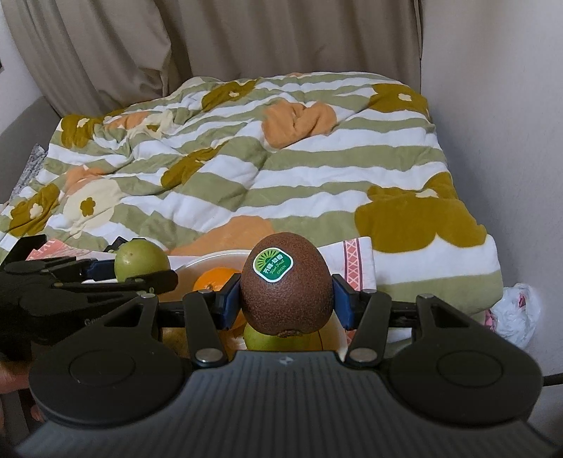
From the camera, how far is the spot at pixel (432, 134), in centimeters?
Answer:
61.8 centimeters
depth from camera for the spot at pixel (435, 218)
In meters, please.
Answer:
0.360 meters
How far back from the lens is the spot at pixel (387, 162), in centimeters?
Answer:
58.4 centimeters
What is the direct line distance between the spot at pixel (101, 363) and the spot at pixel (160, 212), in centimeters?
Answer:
57.0 centimeters
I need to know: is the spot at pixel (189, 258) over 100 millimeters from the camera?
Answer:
Yes
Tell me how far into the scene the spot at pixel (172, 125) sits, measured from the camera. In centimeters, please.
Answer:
90.8 centimeters
